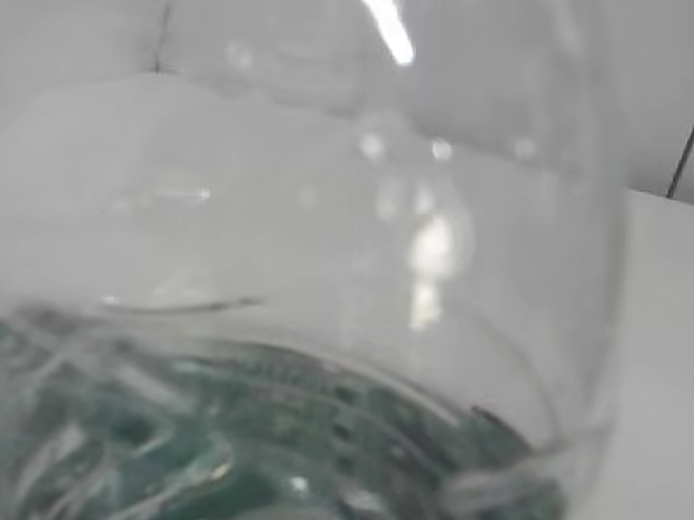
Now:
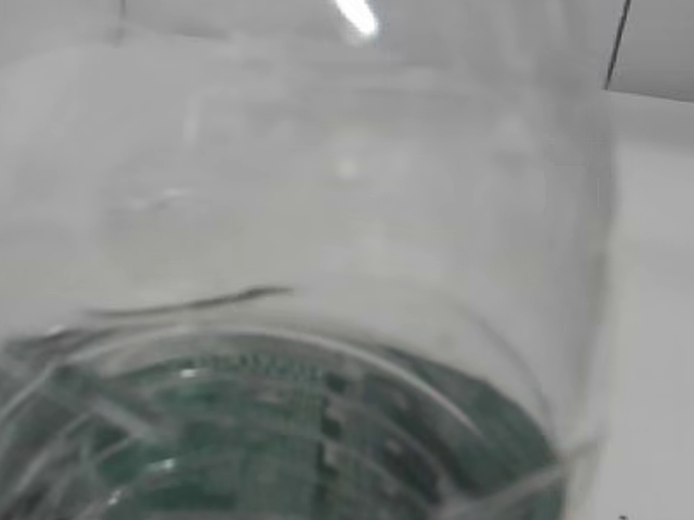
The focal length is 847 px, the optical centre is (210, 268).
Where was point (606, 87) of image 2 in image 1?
[669, 195]
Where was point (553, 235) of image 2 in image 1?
[688, 384]
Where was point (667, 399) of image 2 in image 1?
out of view
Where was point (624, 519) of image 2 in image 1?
out of view
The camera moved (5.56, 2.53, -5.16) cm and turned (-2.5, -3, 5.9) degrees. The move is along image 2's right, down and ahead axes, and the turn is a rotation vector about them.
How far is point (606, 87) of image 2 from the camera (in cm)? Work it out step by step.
Same point in image 1: (669, 195)
Lens distortion: small
Without the rotation = (669, 195) rotated by (2.5, 3, -5.9) degrees = (719, 104)
Parallax in x = 719 − 606 = 113 px
Pixels from centre = 719 − 210 = 509 px
Depth = (focal length × move right − pixels from centre × move ahead) / parallax = (847 × 5.56 − 509 × (-5.16)) / 113 = (4709.32 − (-2626.44)) / 113 = 7335.76 / 113 = 64.9 cm
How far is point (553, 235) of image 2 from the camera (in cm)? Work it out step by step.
Same point in image 1: (688, 384)
Lens distortion: small
Without the rotation = (688, 384) rotated by (2.5, 3, -5.9) degrees = (754, 296)
Parallax in x = 754 − 553 = 201 px
Pixels from centre = 754 − 210 = 544 px
Depth = (focal length × move right − pixels from centre × move ahead) / parallax = (847 × 5.56 − 544 × (-5.16)) / 201 = (4709.32 − (-2807.04)) / 201 = 7516.36 / 201 = 37.4 cm
